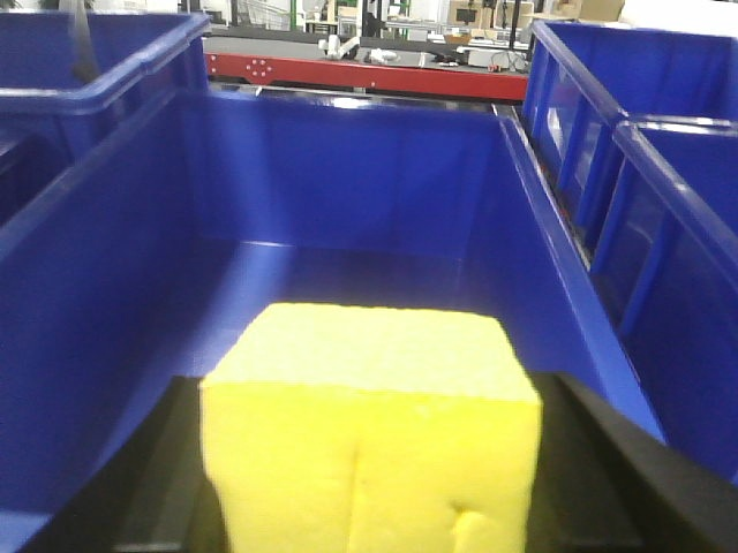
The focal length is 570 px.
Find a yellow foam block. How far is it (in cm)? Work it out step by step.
Pixel: (377, 429)
Endpoints: (202, 428), (539, 428)
Apparent size = 539 - 202 = 337 px
Physical size ≈ 4.6 cm
Distance = focal length × physical size / apparent size = 570 × 4.6 / 337 = 7.8 cm
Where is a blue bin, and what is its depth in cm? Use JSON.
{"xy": [224, 206], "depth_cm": 63.6}
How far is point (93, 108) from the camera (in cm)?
48.6
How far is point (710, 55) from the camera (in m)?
1.008
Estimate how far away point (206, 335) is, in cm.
52.0
